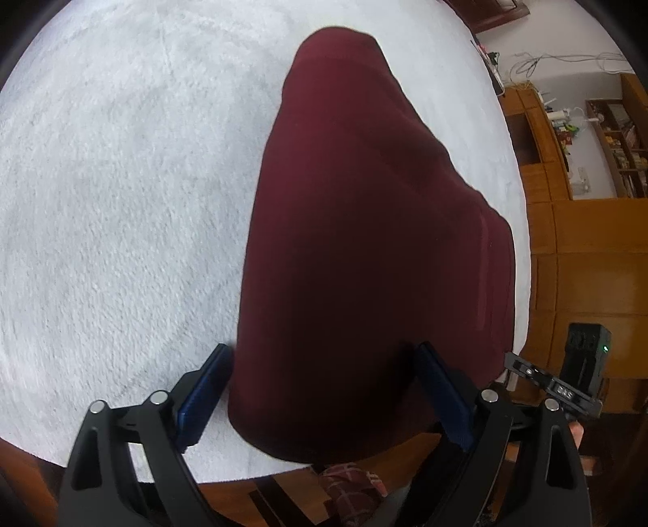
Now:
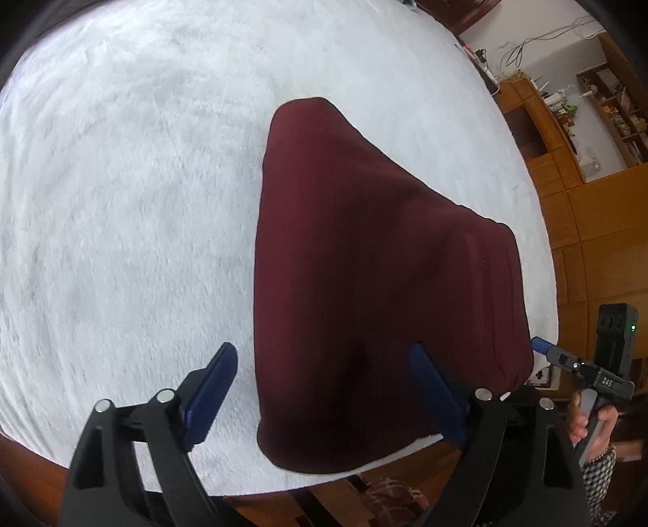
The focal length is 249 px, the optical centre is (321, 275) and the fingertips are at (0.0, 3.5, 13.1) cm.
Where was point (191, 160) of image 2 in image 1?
[183, 68]
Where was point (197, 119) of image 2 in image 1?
[200, 32]
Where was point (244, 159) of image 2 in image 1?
[244, 76]
